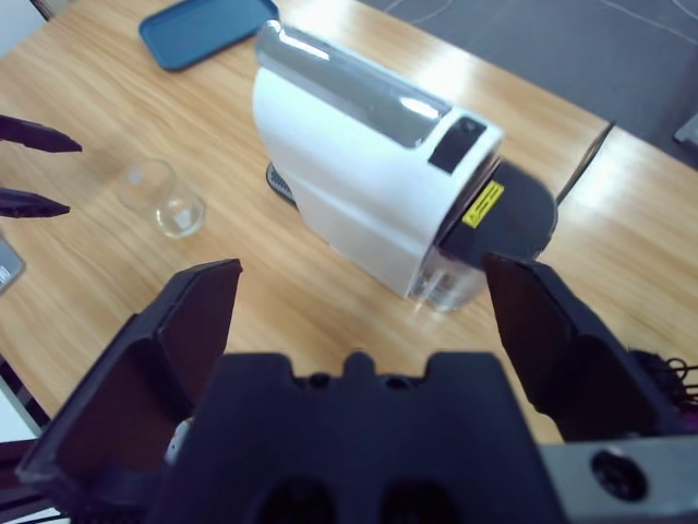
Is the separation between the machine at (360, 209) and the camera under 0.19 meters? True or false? False
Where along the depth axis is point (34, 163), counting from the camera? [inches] Its depth is about 20 inches.
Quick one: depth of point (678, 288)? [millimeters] Around 411 millimeters.
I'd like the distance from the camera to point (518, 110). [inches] That's 20 inches.
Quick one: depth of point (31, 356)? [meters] The depth is 0.41 meters.
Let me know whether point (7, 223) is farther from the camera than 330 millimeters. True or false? True
